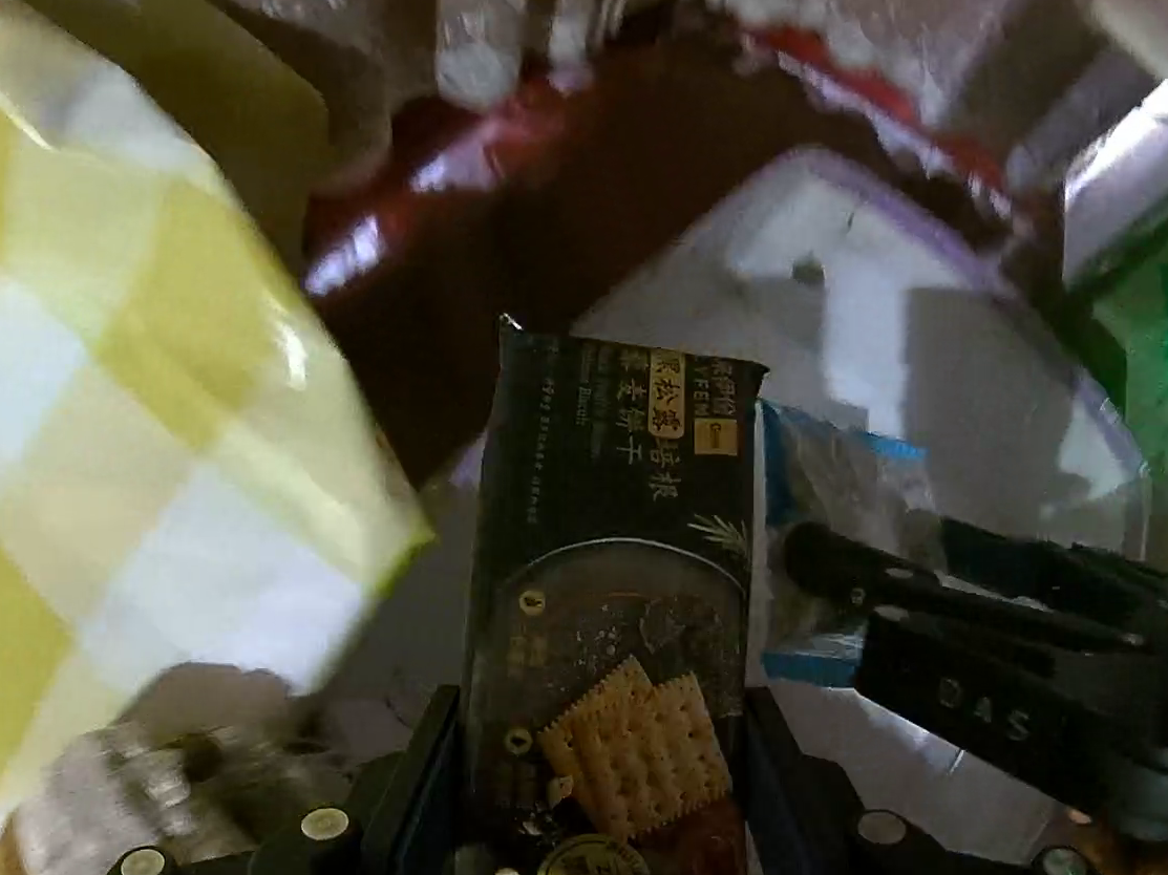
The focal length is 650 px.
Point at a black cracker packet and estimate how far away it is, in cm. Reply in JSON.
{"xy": [619, 461], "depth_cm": 12.7}
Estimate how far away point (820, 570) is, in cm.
14.2
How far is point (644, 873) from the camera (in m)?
0.096
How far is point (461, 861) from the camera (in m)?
0.096
